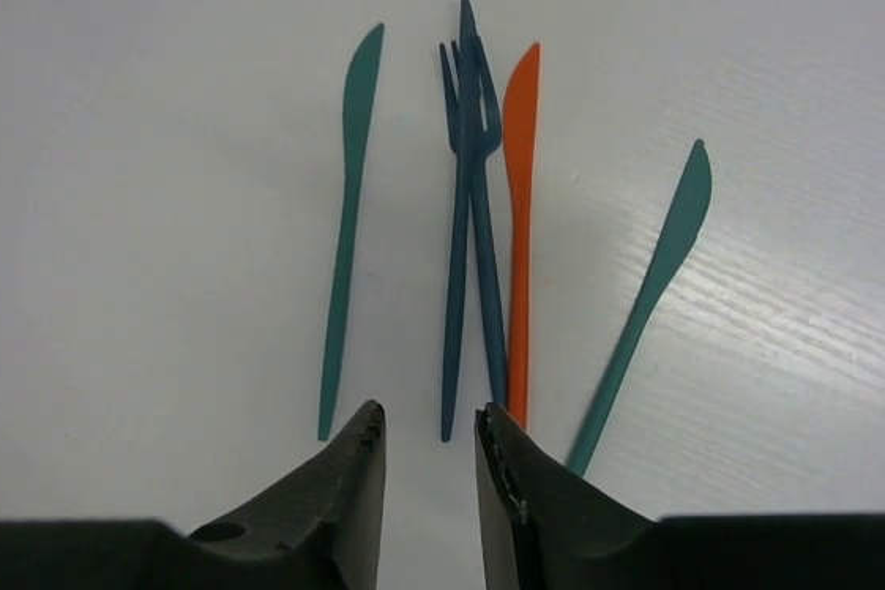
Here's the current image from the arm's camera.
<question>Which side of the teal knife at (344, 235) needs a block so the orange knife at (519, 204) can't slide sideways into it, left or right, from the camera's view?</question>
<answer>Right.</answer>
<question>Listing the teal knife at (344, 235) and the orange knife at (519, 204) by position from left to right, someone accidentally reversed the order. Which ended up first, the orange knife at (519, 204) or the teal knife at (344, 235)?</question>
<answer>The orange knife.</answer>
